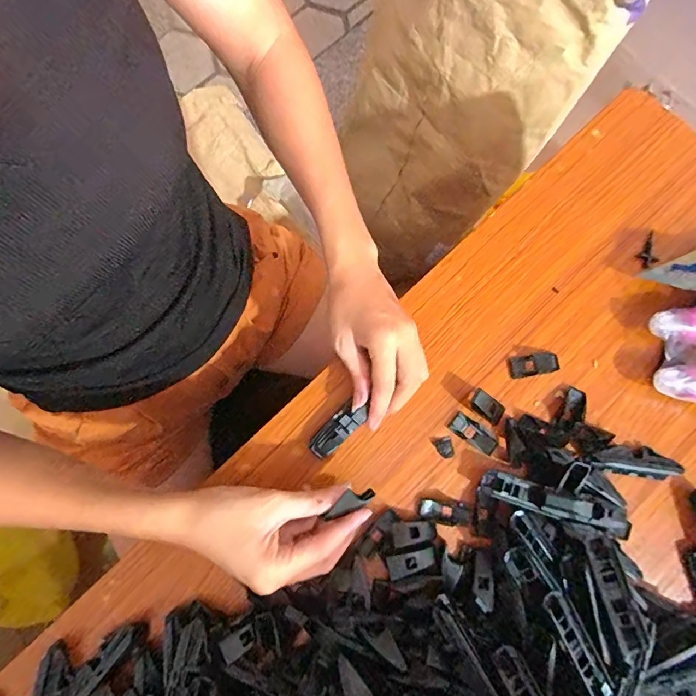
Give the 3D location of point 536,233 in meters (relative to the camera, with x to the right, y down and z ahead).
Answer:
(0.176, -0.107, 0.408)

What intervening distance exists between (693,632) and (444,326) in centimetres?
28.6

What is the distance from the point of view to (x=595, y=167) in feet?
1.369

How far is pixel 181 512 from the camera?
285 millimetres

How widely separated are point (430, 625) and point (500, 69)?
0.635 metres

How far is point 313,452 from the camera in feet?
1.144

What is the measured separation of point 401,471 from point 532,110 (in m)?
0.528

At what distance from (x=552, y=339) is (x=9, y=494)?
0.423m

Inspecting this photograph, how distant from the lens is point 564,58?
1.780 feet

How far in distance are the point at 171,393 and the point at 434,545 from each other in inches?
11.88

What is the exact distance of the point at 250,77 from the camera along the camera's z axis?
33.2 centimetres

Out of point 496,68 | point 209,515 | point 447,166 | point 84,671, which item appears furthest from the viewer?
point 447,166

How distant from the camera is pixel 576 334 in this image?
0.387 metres

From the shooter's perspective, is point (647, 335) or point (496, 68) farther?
point (496, 68)

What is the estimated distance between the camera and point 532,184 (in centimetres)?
41.9

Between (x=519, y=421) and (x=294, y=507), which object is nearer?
(x=294, y=507)

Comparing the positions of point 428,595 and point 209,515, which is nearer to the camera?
point 209,515

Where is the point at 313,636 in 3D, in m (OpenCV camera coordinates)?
(-0.025, 0.212, 0.321)

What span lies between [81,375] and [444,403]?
1.038 ft

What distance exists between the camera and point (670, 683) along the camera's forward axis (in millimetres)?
303

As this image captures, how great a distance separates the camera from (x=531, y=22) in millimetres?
521

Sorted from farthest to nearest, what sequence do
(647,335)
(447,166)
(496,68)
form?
(447,166) → (496,68) → (647,335)

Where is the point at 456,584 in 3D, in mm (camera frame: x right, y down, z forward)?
(82, 179, 330)
